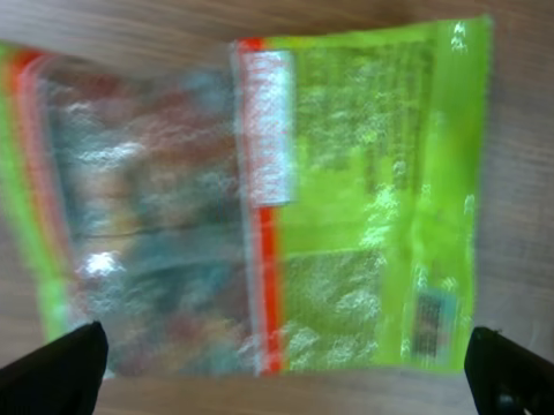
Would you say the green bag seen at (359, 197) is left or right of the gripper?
right
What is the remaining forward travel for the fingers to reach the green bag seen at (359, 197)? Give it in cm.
approximately 6.7 cm
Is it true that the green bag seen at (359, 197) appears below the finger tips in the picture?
no
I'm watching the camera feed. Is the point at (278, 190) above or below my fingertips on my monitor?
above
